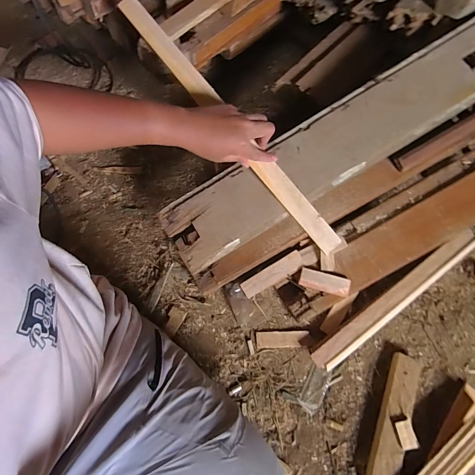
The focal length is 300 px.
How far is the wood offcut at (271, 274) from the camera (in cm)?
64.8
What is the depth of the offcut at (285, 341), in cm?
64.7
